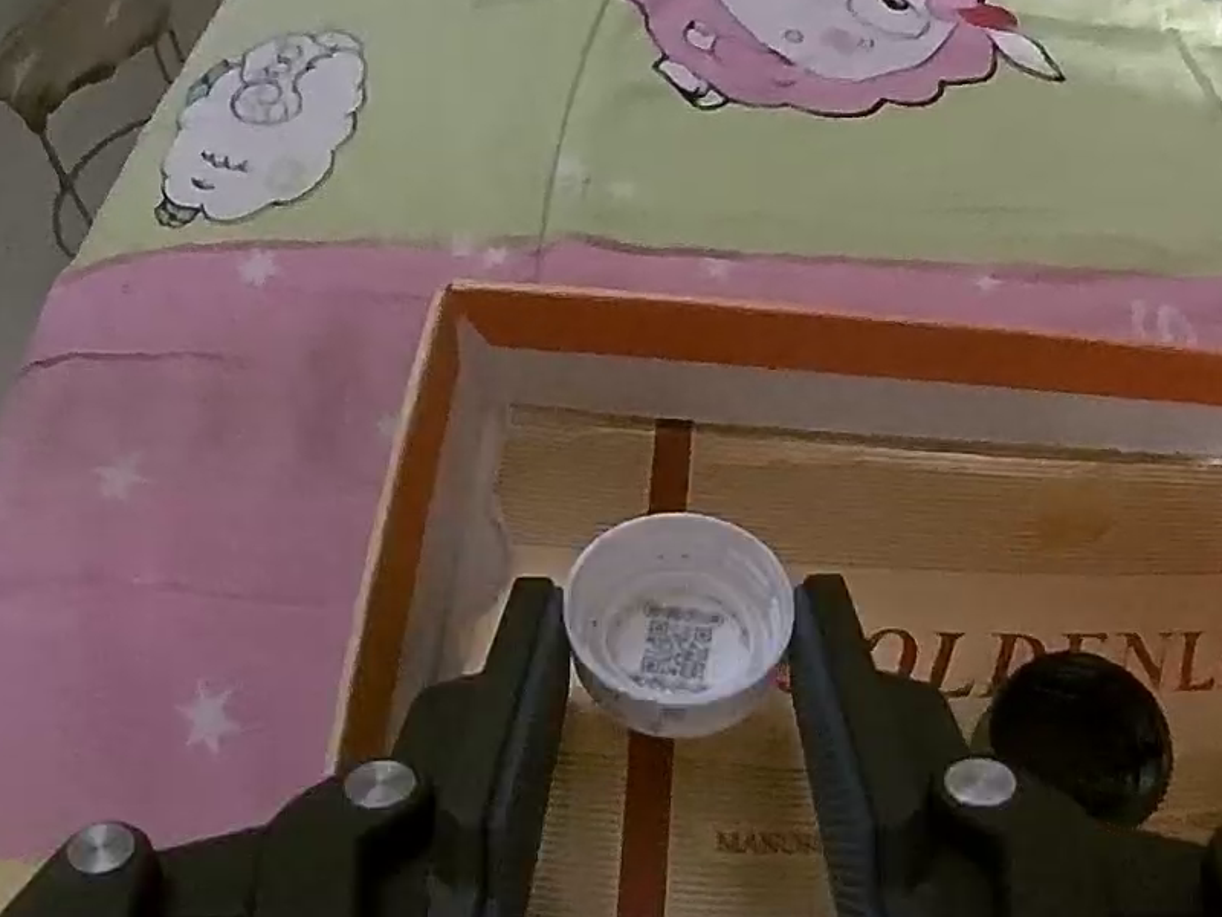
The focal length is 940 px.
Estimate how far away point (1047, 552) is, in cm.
15.1
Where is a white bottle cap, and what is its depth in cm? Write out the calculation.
Location: (680, 648)
Opposite edges: (672, 512), (689, 737)
Apparent size = √((689 - 672)² + (737 - 512)²) = 226 px
Physical size ≈ 3.1 cm
Depth = focal length · physical size / apparent size = 940 · 3.1 / 226 = 12.9 cm
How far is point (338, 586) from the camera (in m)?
0.14
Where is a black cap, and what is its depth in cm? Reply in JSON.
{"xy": [1077, 740], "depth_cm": 12.1}
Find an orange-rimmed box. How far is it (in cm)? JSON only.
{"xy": [1001, 343], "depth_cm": 14.2}
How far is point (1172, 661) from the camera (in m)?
0.14
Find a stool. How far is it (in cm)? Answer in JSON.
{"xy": [84, 60], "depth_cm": 82.0}
